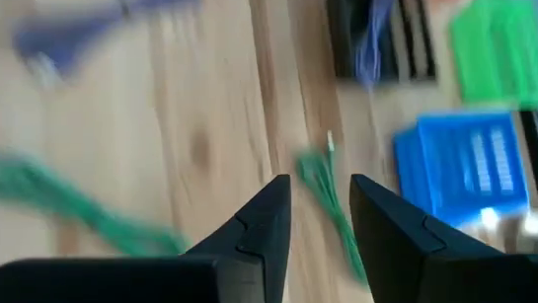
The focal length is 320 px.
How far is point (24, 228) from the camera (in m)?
0.230
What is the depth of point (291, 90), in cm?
33.6
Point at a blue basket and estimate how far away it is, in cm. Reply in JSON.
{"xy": [460, 165], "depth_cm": 41.7}
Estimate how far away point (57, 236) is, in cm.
23.7
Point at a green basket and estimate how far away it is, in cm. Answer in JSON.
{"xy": [501, 63], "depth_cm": 46.4}
